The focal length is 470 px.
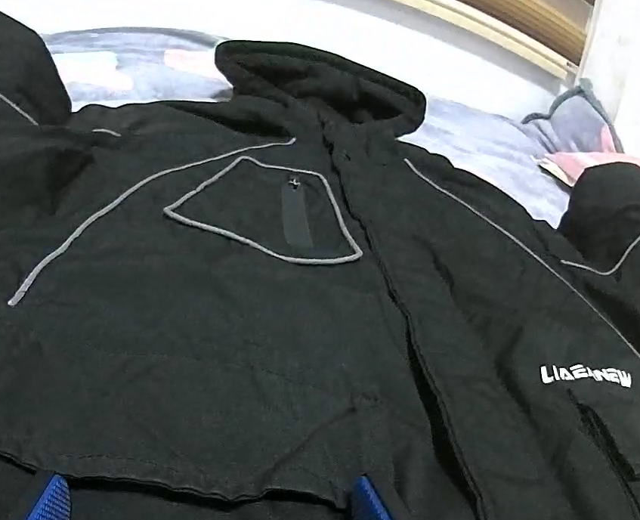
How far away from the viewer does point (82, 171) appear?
9.64 inches

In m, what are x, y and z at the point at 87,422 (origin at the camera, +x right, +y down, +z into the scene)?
(-0.060, 0.042, 0.105)

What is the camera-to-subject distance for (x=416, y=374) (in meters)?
0.181

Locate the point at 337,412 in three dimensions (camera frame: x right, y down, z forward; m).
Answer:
(0.006, 0.047, 0.142)

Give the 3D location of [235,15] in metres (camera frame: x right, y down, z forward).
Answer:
(-0.143, -0.513, 0.864)

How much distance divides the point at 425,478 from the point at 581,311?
242mm

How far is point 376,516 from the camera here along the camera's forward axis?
0.093 m

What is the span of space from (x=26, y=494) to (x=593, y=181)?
56.2 centimetres

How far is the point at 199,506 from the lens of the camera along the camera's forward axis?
10.0 cm

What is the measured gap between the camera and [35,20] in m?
0.761

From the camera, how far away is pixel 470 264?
0.308 m

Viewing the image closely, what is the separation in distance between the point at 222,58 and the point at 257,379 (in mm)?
493

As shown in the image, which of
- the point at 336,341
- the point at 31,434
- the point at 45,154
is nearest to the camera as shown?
the point at 31,434

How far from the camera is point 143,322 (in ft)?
0.481

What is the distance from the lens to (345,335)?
0.600 ft

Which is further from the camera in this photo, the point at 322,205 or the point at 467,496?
the point at 322,205

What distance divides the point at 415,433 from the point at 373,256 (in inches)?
4.98

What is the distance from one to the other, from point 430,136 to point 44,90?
593mm

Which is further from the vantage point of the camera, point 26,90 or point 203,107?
point 203,107

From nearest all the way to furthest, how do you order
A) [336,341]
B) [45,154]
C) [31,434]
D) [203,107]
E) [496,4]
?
[31,434]
[336,341]
[45,154]
[203,107]
[496,4]

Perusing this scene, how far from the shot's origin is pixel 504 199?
0.488m

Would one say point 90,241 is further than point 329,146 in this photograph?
No

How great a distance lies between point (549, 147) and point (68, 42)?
39.69 inches
